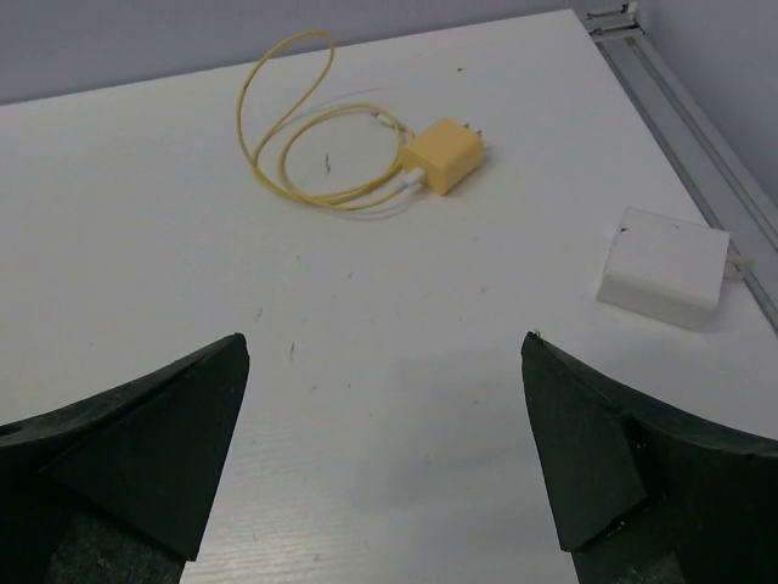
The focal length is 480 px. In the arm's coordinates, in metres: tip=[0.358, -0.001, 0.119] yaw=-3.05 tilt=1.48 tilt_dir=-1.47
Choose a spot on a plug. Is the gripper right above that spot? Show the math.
Plug: pixel (446, 151)
Where the gripper would land: (419, 453)
Gap right in the image ≈ 0.025 m
Gap up in the image ≈ 0.193 m
Image right, in the arm's axes = (cos(yaw), sin(yaw)) = (cos(-3.05), sin(-3.05)) = (-0.996, -0.091)
Image up, in the arm's axes = (-sin(yaw), cos(yaw)) = (0.091, -0.996)
Move = gap right * image right + gap up * image up = 0.025 * (-0.996, -0.091) + 0.193 * (0.091, -0.996) = (-0.007, -0.195) m
Goal = tip + move = (0.358, -0.001) + (-0.007, -0.195) = (0.351, -0.196) m
Distance to move = sqrt((-0.007)^2 + (-0.195)^2) = 0.195 m
Lined up (within 0.02 m)? 0.195 >= 0.02, so no
